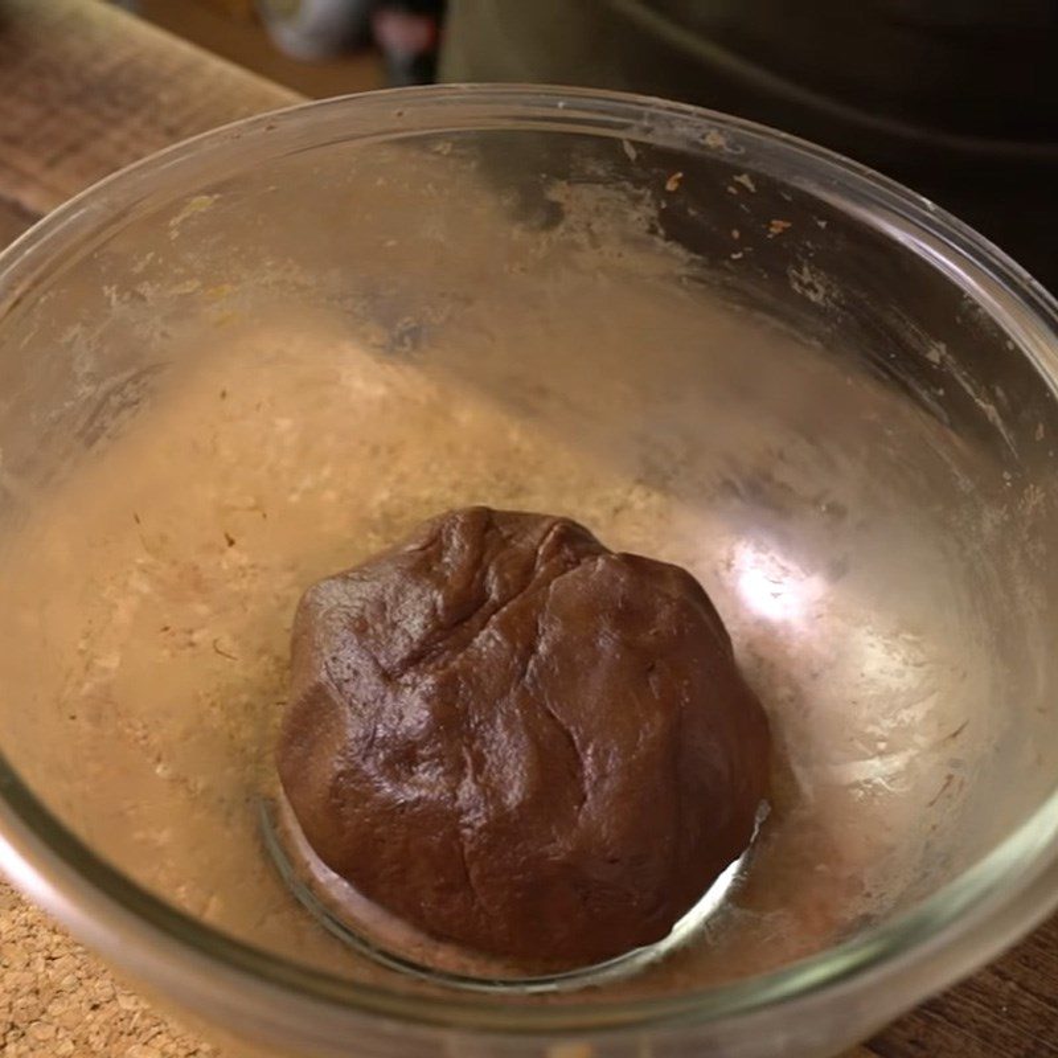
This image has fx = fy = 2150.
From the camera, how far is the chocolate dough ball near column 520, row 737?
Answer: about 18.6 inches
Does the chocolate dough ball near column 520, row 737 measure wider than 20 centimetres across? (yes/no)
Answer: no
